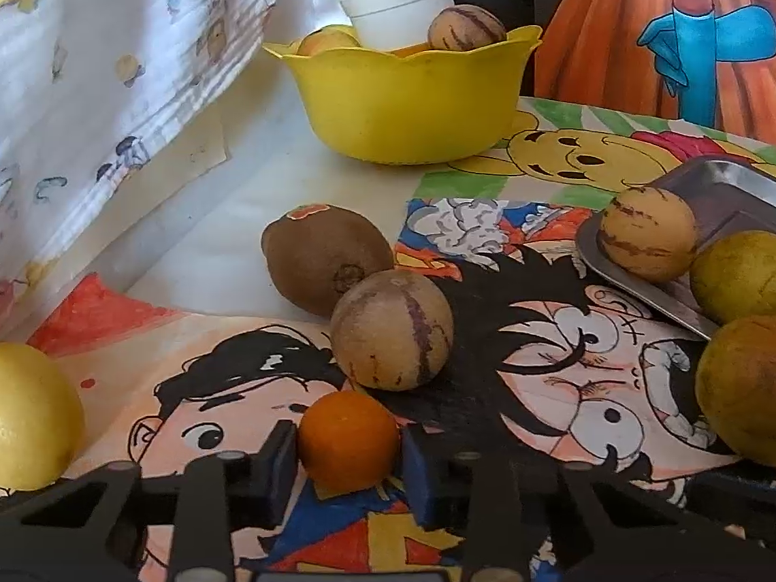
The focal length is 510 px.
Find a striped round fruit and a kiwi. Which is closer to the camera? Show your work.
Striped round fruit: at (391, 329), depth ~ 17.7 cm
Kiwi: at (325, 254), depth ~ 21.2 cm
Depths: 17.7 < 21.2
Closer: striped round fruit
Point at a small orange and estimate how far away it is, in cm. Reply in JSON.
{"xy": [348, 440], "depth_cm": 14.0}
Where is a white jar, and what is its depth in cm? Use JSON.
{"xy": [396, 6], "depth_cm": 30.0}
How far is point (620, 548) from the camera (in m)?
0.06
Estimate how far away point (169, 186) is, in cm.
31.0
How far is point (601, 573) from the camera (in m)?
0.06
